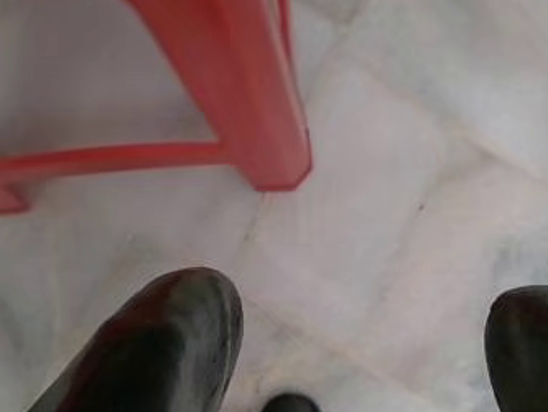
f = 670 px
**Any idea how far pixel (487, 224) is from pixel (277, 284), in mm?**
approximately 221 millimeters

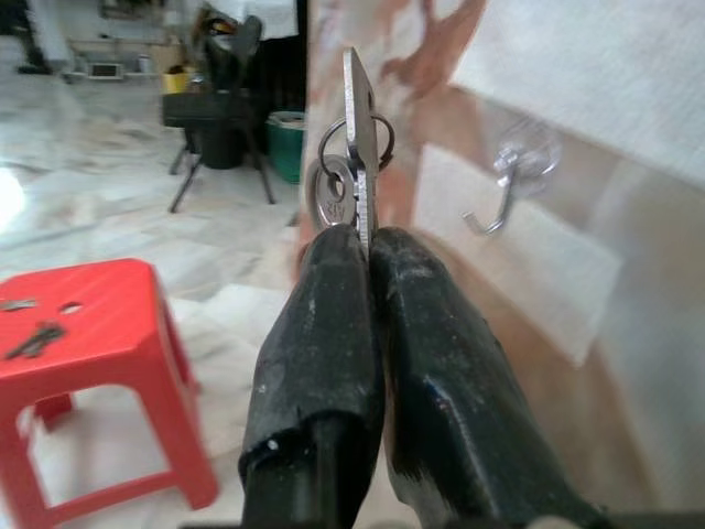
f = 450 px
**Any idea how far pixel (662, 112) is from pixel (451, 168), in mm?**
approximately 81 millimeters

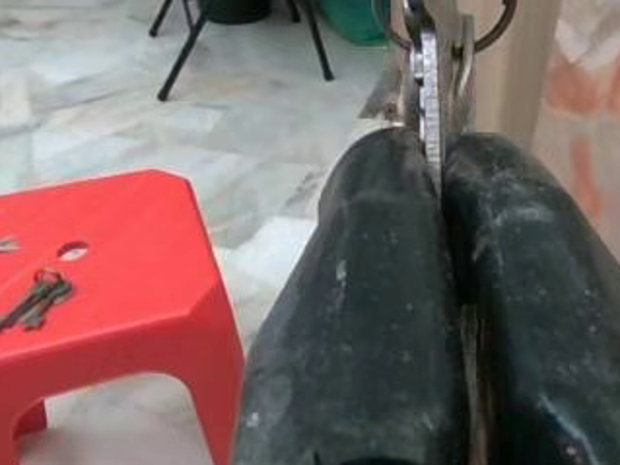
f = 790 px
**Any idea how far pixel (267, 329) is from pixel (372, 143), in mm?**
approximately 29 millimeters

